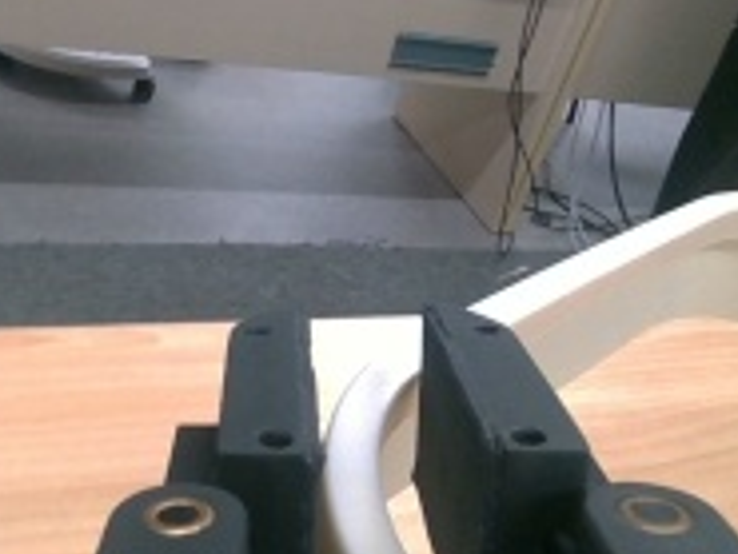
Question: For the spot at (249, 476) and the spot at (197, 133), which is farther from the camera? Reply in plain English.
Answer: It would be the spot at (197, 133).

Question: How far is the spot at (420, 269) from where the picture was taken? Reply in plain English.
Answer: Roughly 1.70 m from the viewpoint.

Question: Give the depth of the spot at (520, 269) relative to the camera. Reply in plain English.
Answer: 1.80 m, roughly.

